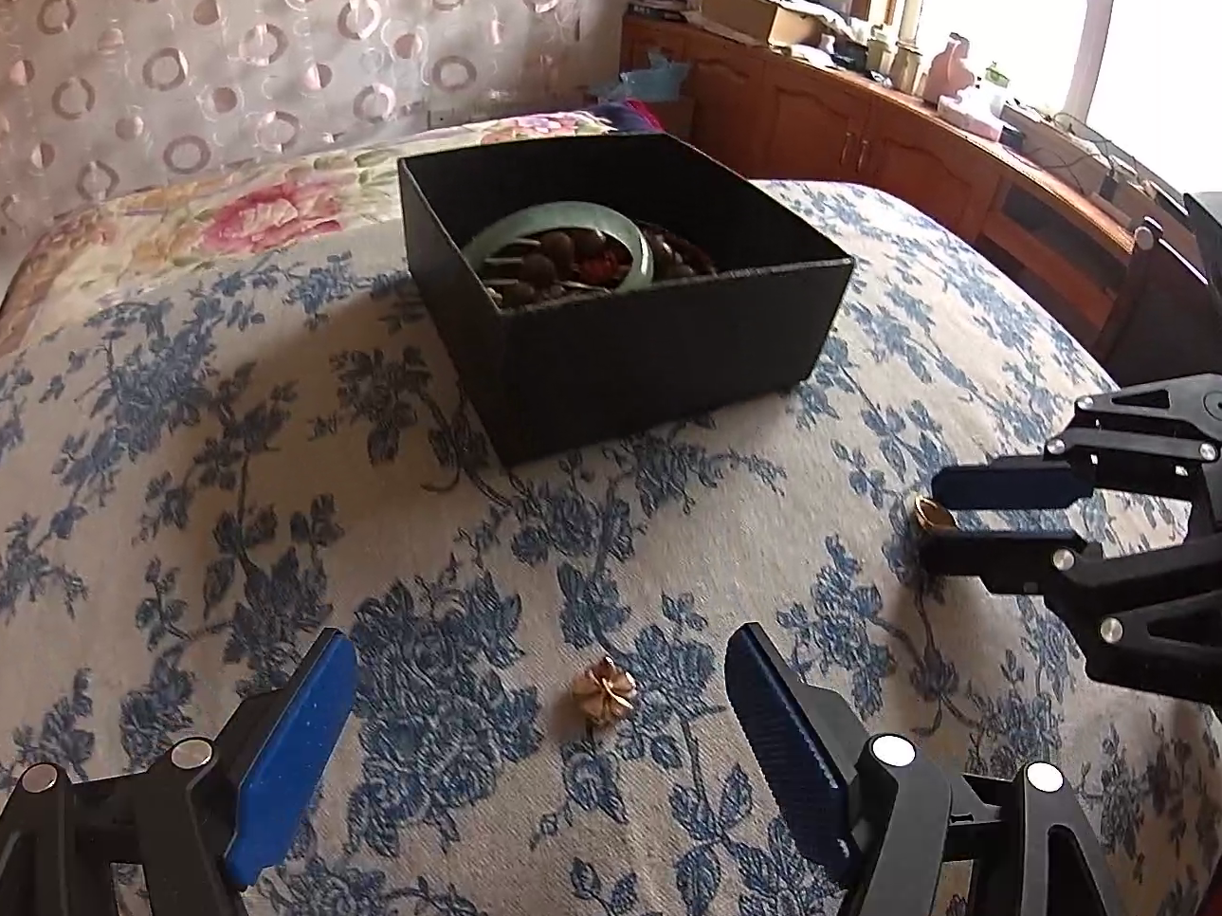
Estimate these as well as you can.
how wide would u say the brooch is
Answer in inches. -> 0.6 inches.
